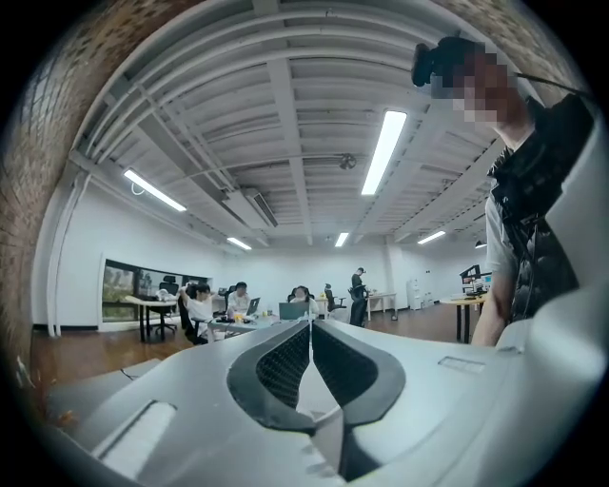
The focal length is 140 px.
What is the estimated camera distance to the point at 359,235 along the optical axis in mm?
4658

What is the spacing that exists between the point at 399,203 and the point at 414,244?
2556 millimetres

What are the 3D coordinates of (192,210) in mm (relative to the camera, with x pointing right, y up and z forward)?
(-2828, 853, 2909)

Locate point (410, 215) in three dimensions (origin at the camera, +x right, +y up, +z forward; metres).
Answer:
(2.953, 0.875, 3.623)

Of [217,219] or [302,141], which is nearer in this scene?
[302,141]

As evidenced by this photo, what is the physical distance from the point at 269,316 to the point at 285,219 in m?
2.82

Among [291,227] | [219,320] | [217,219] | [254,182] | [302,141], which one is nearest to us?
[219,320]

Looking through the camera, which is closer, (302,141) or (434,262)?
(302,141)

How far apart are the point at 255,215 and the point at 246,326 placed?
2354 mm

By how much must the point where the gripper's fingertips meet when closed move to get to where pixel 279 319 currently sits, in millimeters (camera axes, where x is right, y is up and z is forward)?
(-357, -825, 1478)

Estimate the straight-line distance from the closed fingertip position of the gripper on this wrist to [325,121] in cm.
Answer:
206.0

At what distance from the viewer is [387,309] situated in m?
4.22

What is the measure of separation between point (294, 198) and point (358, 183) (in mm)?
1350

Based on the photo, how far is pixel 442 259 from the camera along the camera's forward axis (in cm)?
433.4

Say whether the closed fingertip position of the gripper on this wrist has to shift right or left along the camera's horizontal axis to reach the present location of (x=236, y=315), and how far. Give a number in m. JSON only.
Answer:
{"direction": "left", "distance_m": 0.787}

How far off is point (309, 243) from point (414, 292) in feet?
12.85

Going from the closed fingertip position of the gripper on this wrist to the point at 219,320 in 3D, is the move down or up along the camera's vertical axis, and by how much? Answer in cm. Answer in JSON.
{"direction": "down", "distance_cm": 76.7}

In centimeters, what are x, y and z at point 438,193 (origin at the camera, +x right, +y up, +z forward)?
(302.7, 121.9, 258.1)

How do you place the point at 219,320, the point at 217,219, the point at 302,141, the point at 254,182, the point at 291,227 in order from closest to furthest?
the point at 219,320
the point at 302,141
the point at 254,182
the point at 217,219
the point at 291,227

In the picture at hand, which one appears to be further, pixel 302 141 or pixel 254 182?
pixel 254 182

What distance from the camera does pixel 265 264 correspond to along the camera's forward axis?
4.69m

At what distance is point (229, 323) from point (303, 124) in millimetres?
2460

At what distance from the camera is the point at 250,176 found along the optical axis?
2296 mm

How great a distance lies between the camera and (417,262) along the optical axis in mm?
4461

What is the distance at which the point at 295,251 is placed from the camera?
15.892 feet

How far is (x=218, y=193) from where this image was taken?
2380mm

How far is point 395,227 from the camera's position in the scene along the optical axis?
14.585ft
